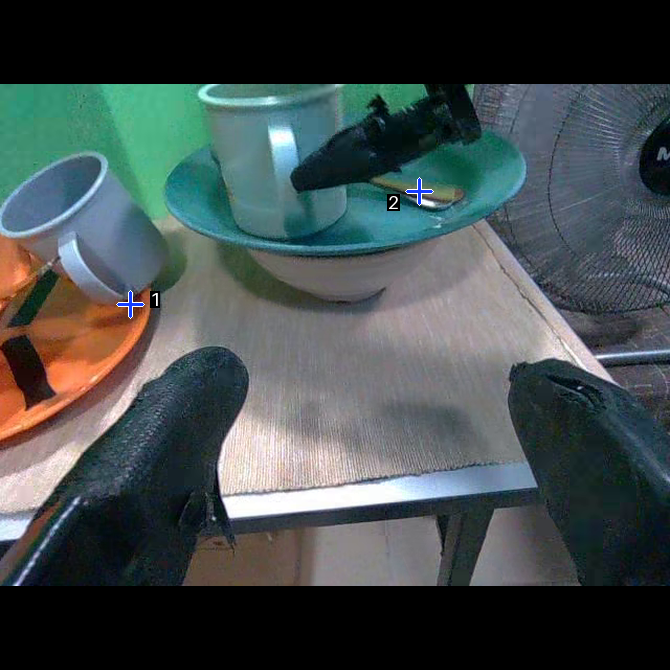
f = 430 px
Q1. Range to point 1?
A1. 296 mm.

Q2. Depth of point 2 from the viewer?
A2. 272 mm.

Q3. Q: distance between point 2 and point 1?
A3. 210 mm.

